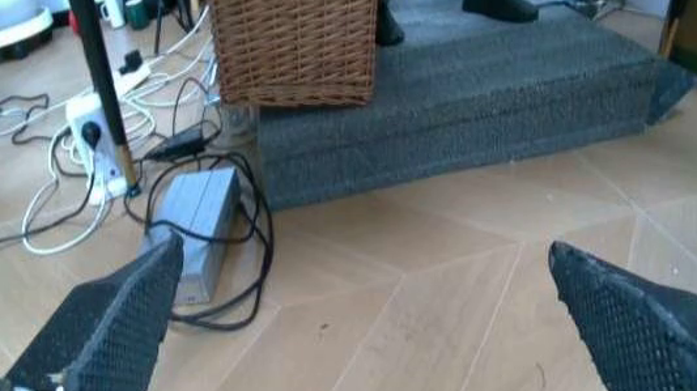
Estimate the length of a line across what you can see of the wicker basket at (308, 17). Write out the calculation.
Actual span ≈ 29.5 cm
Opposite edges: (209, 17), (377, 17)
Span in pixels = 377 − 209 = 168 px
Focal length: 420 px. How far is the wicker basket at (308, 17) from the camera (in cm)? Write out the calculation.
Depth = focal length × actual span / span in pixels = 420 × 29.5 / 168 = 73.8 cm
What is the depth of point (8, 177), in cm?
111.2
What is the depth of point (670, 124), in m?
0.86
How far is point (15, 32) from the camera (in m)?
1.87
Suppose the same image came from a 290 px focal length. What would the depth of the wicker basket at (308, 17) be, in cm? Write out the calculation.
Depth = focal length × actual span / span in pixels = 290 × 29.5 / 168 = 50.9 cm
